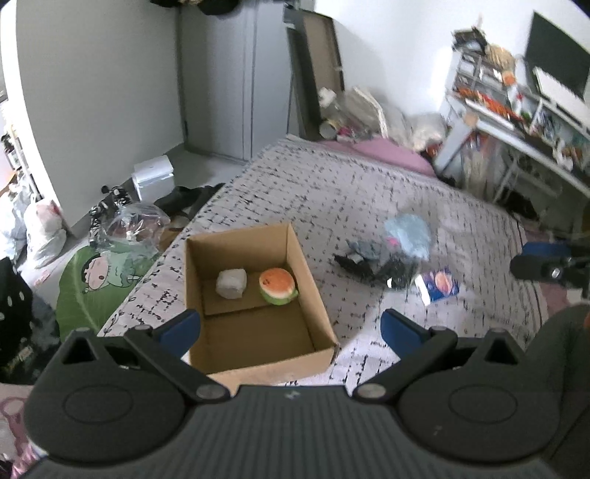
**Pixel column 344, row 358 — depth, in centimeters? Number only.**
35.1

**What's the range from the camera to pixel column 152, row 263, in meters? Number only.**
0.976

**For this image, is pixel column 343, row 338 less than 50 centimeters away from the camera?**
Yes

